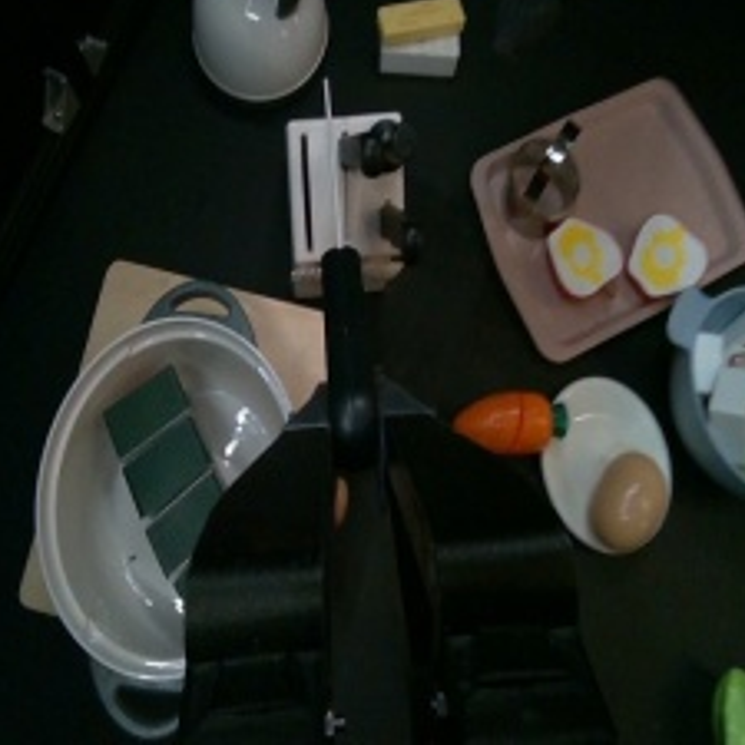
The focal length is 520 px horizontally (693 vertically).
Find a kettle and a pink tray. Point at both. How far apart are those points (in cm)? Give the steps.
Kettle: at (259, 21), depth: about 40.7 cm
Pink tray: at (644, 150), depth: about 44.7 cm
Difference in the image plane: about 33.4 cm
Depth difference = 44.7 - 40.7 = 4.0 cm
Straight-line distance = sqrt(difference in the image plane^2 + depth difference^2) = sqrt(33.4^2 + 4.0^2) = 33.6 cm
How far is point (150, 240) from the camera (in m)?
0.421
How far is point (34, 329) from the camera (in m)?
0.402
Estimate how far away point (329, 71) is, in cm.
46.1
